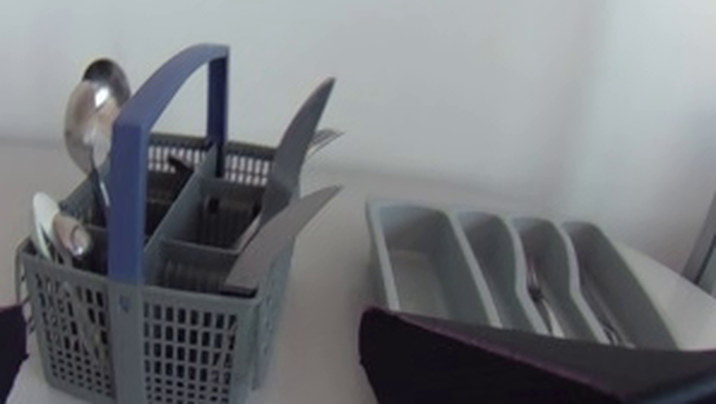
Prompt: What depth would a depth sensor at the camera report for pixel (x=109, y=46)?
A) 1056 millimeters B) 639 millimeters
Response: B

Prompt: What is the depth value of pixel (x=532, y=325)?
A) 463 millimeters B) 273 millimeters C) 786 millimeters D) 161 millimeters
Response: A

Prompt: which of pixel (x=467, y=179) and pixel (x=390, y=381) does the camera see from farther away
A) pixel (x=390, y=381) B) pixel (x=467, y=179)
Response: B

Prompt: What distance separates pixel (x=597, y=147) from the camera?
A) 1603 millimeters B) 800 millimeters
Response: B

Prompt: Which one is closer to the lens, pixel (x=248, y=304) or pixel (x=344, y=349), in this image?
A) pixel (x=248, y=304) B) pixel (x=344, y=349)
Response: A

Prompt: What's the 3D distance pixel (x=597, y=147) to pixel (x=109, y=46)?
A) 728 millimeters B) 1088 millimeters C) 1624 millimeters
Response: A

